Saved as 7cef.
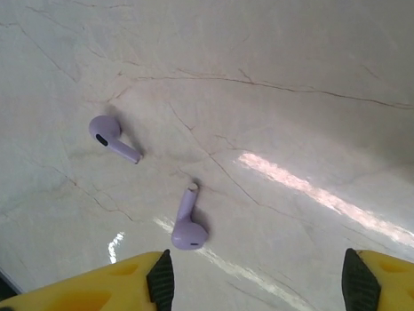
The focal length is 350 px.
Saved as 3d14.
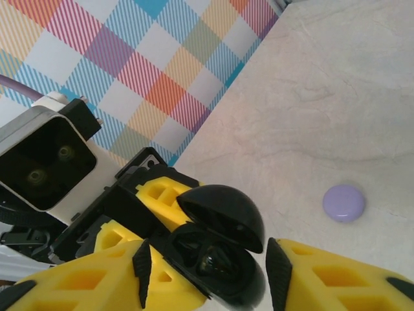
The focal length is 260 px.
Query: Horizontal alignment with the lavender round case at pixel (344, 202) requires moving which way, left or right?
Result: right
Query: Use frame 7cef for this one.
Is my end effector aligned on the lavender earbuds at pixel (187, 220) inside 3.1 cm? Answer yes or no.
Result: no
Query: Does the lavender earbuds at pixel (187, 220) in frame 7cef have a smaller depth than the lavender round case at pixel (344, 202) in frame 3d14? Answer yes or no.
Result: yes
